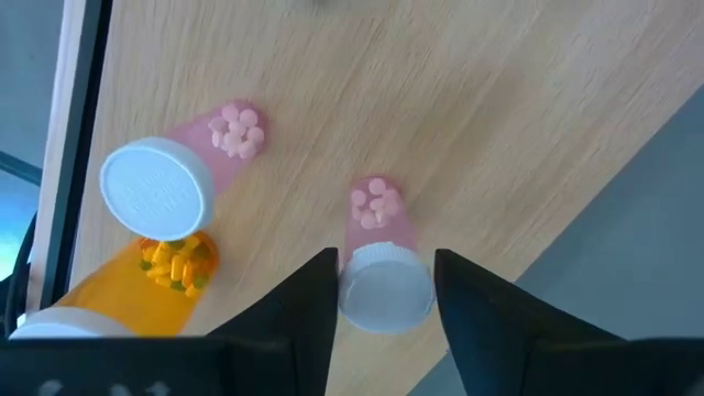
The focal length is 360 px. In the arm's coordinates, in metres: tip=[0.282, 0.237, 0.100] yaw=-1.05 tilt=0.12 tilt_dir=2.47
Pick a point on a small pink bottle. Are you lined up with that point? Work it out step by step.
Small pink bottle: at (387, 297)
Going straight down, the gripper lands at: (388, 263)
Error right in the image ≈ 0.000 m
Error up in the image ≈ -0.001 m
Image right, in the arm's axes = (cos(yaw), sin(yaw)) = (cos(-1.05), sin(-1.05)) = (0.498, -0.867)
Image up, in the arm's axes = (-sin(yaw), cos(yaw)) = (0.867, 0.498)
Move = error right × image right + error up × image up = 0.000 × (0.498, -0.867) + (-0.001) × (0.867, 0.498) = (-0.001, 0.000) m
Target = tip + move = (0.282, 0.237) + (-0.001, 0.000) = (0.281, 0.237) m
Length of the move = √((-0.001)² + 0.000²) = 0.001 m
Lined up (within 0.02 m)? 0.001 < 0.02, so yes
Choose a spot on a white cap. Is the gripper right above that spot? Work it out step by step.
White cap: at (157, 188)
Going straight down, the gripper lands at: (388, 263)
Error right in the image ≈ -0.055 m
Error up in the image ≈ 0.030 m
Image right, in the arm's axes = (cos(yaw), sin(yaw)) = (cos(-1.05), sin(-1.05)) = (0.498, -0.867)
Image up, in the arm's axes = (-sin(yaw), cos(yaw)) = (0.867, 0.498)
Move = error right × image right + error up × image up = -0.055 × (0.498, -0.867) + 0.030 × (0.867, 0.498) = (-0.001, 0.063) m
Target = tip + move = (0.282, 0.237) + (-0.001, 0.063) = (0.281, 0.300) m
Length of the move = √((-0.001)² + 0.063²) = 0.063 m
Lined up (within 0.02 m)? 0.063 ≥ 0.02, so no
